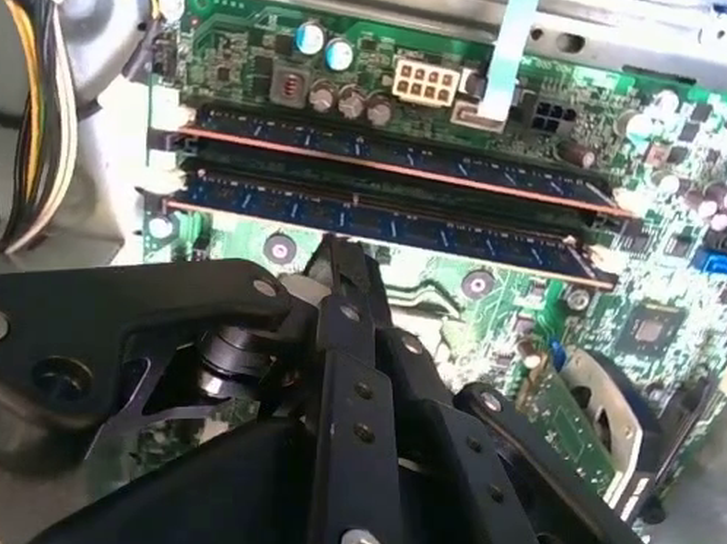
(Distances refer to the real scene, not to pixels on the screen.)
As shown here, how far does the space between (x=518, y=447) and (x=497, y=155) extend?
0.117m

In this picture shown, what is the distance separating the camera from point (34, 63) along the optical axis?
0.180 metres

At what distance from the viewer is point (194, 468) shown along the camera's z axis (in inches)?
2.74

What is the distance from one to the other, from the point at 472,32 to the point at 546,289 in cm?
9.6

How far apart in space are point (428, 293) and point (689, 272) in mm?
97

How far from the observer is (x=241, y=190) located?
0.181m

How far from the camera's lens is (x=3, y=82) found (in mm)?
189

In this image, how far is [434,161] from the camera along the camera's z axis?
178 mm

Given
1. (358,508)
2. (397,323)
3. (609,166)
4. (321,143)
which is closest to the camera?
(358,508)

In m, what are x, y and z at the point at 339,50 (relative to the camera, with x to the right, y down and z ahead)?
(-0.007, -0.066, 0.174)

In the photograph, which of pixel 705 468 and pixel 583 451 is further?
pixel 705 468

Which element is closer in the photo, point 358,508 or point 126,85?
point 358,508

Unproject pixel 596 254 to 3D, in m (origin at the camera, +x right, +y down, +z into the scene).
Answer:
(0.078, -0.006, 0.199)

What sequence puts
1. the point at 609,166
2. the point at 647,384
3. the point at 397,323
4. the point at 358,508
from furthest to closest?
the point at 647,384 > the point at 397,323 > the point at 609,166 > the point at 358,508

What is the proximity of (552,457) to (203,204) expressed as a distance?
119mm

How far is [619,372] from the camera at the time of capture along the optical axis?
0.195m

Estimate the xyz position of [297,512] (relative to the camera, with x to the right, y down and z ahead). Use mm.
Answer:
(-8, 29, 68)

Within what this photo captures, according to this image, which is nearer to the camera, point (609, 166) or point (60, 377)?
point (60, 377)

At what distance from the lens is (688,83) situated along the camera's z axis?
7.92 inches

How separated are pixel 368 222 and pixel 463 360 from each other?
83 millimetres

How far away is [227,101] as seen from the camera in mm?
186

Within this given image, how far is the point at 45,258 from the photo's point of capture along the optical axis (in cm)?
19.3

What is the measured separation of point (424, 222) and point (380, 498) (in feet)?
0.419
